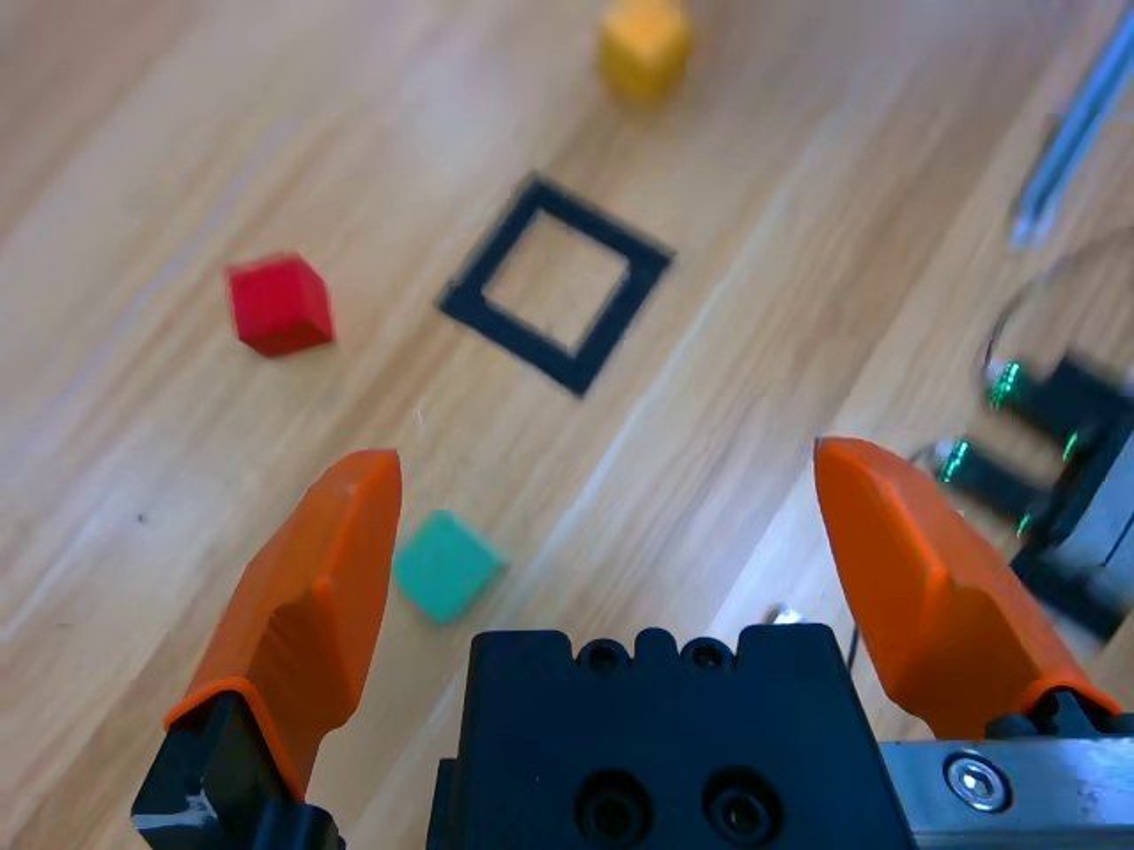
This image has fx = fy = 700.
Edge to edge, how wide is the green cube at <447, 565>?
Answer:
Side to side, the width of the green cube at <447, 565> is about 41 mm.
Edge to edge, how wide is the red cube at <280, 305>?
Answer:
Side to side, the width of the red cube at <280, 305> is about 52 mm.
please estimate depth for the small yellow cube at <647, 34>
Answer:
In this image, the depth of the small yellow cube at <647, 34> is roughly 387 mm.
